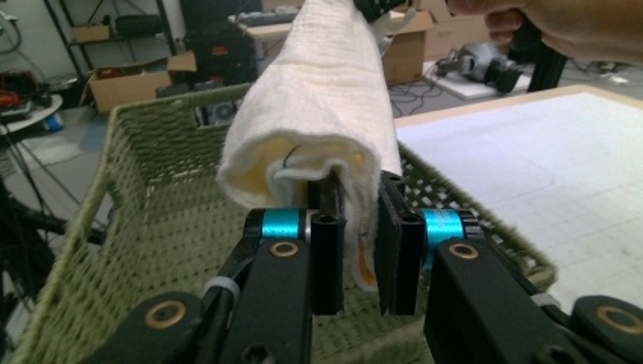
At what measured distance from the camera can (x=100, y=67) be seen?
103.55 inches

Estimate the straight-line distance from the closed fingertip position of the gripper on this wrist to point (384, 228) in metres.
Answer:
0.027

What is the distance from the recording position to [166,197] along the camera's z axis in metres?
0.432

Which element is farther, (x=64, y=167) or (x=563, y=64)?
(x=64, y=167)

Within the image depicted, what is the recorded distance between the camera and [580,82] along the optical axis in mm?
2459

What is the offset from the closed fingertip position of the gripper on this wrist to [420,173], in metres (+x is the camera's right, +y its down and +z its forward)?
(0.069, -0.014, 0.149)

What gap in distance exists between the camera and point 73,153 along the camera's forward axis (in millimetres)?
1975

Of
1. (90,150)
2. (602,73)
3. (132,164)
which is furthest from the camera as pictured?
(602,73)

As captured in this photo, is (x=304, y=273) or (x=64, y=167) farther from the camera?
(x=64, y=167)

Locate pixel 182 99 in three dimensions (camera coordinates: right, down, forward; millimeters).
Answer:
(-176, -105, 416)

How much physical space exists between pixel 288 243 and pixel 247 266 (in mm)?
10

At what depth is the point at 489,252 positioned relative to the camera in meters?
0.068

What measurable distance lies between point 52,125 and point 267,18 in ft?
5.752

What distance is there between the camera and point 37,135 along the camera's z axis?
2.158m

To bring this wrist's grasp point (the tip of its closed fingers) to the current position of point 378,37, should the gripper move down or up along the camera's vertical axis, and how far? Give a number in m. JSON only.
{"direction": "up", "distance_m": 0.139}

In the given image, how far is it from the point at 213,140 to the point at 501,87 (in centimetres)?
241.5

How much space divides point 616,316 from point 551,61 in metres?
1.685

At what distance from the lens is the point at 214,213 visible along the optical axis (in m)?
0.402

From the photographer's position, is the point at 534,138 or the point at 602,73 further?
the point at 602,73

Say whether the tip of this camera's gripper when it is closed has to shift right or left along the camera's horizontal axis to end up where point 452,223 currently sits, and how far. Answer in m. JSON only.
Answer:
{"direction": "right", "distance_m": 0.022}

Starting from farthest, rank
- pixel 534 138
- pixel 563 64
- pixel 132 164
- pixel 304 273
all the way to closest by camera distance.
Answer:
pixel 563 64, pixel 534 138, pixel 132 164, pixel 304 273

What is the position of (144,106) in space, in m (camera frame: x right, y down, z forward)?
(-0.218, -0.093, 0.404)

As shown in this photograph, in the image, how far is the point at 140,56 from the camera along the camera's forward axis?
2.677m

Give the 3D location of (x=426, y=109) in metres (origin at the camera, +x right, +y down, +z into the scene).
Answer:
(0.705, -0.484, 2.204)

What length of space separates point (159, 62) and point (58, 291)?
270.0cm

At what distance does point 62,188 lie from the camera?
1.680 metres

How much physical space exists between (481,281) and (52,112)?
2.862 m
